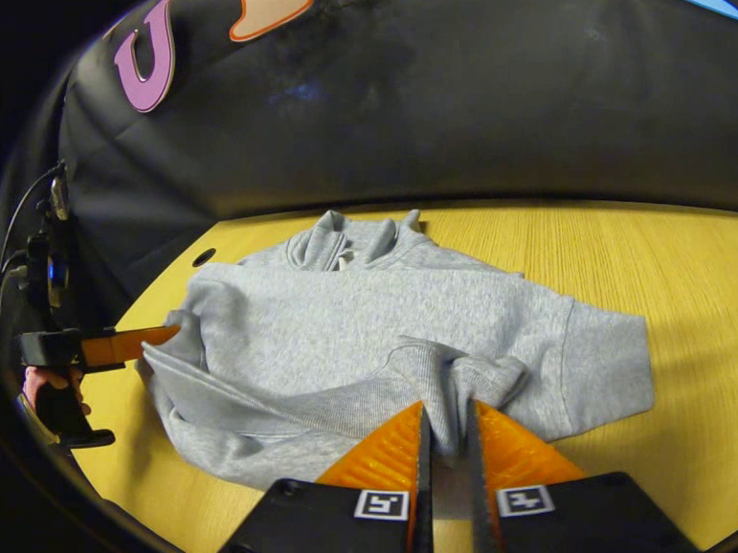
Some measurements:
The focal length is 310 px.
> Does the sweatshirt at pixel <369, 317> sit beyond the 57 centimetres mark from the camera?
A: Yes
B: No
B
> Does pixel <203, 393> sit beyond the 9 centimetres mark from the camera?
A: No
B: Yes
B
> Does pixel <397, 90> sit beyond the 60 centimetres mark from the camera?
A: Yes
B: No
B
